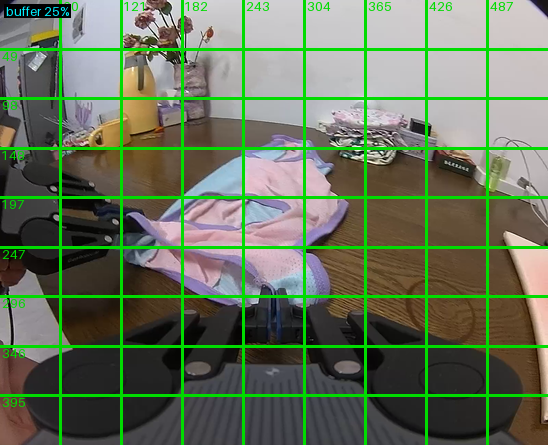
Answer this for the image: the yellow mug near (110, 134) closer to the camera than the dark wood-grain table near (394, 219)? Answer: no
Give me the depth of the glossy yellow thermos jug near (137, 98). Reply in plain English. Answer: 673 millimetres, roughly.
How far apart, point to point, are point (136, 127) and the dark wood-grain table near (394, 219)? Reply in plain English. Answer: About 821 millimetres, straight-line.
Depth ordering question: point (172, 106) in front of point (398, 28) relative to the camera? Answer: no
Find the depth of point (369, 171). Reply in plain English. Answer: I'd estimate 453 millimetres.
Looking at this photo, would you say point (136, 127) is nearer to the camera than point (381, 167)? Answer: no
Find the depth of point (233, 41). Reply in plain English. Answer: I'd estimate 733 millimetres.
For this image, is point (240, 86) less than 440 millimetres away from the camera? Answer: no
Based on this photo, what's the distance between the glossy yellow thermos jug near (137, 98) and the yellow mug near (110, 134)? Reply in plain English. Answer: Estimated: 183 millimetres.
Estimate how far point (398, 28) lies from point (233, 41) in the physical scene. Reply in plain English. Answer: The distance is about 571 millimetres.
